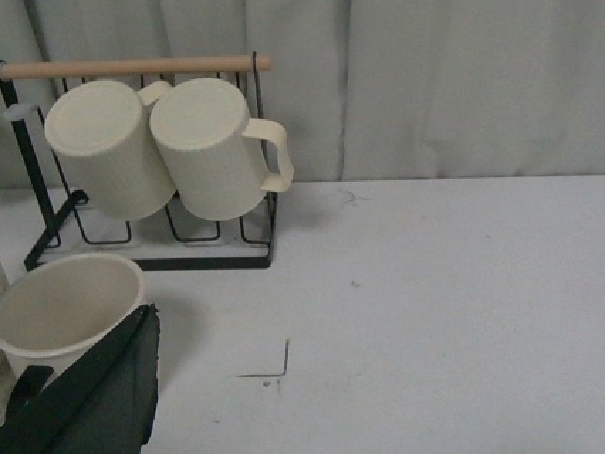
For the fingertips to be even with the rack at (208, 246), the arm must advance 0.355 m.
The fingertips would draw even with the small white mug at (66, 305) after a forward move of 0.229 m.
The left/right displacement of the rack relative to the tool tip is 0.115 m left.
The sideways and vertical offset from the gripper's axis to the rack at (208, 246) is 0.115 m left and 0.250 m down.
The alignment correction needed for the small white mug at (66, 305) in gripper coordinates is 0.191 m left and 0.210 m down.
